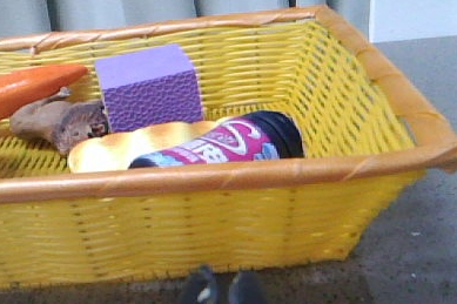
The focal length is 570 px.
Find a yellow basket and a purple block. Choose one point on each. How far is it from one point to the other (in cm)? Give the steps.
Yellow basket: pixel (37, 225), depth ≈ 22.0 cm
Purple block: pixel (148, 85), depth ≈ 34.8 cm
Offset in the image plane ≈ 7.5 cm
Depth offset = 34.8 − 22.0 = 12.8 cm
Distance = √(offset in the image plane² + depth offset²) = √(7.5² + 12.8²) = 14.8 cm
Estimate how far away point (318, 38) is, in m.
0.41
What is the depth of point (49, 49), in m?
0.47
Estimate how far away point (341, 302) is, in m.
0.24
